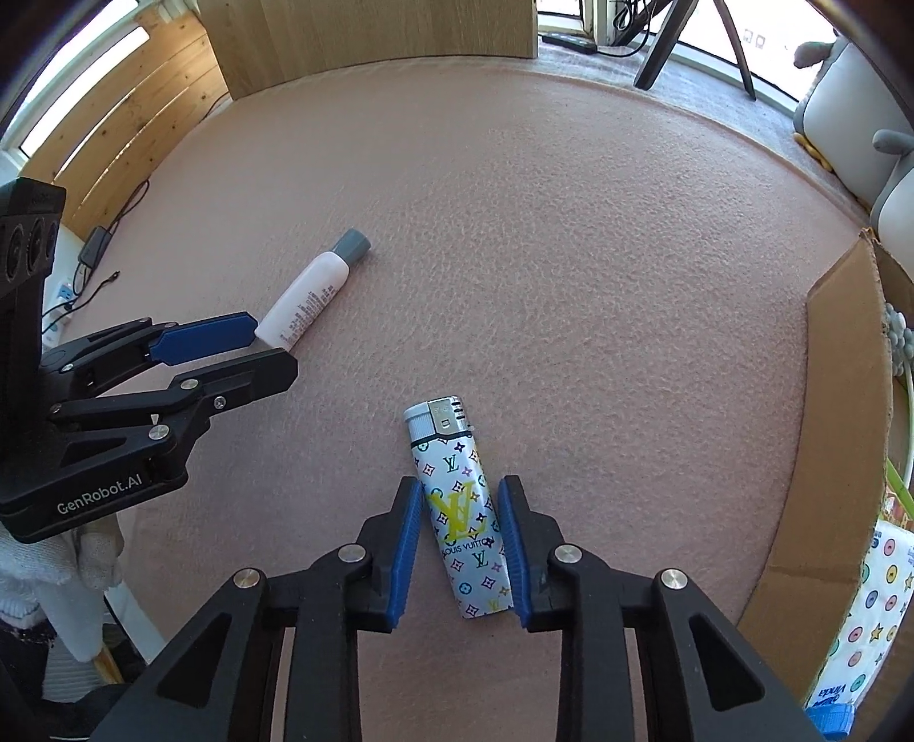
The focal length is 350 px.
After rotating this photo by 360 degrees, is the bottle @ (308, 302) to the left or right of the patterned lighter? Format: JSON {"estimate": "left"}
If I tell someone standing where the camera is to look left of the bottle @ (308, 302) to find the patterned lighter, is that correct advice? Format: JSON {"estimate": "no"}
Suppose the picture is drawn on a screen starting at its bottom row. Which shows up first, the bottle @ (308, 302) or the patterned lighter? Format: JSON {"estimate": "the patterned lighter"}
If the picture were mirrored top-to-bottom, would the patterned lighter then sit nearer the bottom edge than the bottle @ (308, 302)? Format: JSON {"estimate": "no"}
